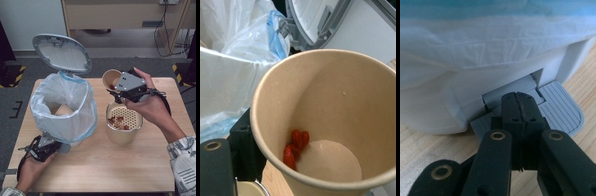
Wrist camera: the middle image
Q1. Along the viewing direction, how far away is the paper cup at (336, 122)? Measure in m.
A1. Its depth is about 0.141 m.

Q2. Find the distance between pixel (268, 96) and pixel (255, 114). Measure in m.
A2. About 0.017 m, straight-line.

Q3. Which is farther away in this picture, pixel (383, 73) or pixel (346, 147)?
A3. Pixel (346, 147) is more distant.

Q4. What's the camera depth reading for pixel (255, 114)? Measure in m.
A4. Pixel (255, 114) sits about 0.071 m away.

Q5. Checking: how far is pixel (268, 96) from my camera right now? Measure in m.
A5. 0.087 m.

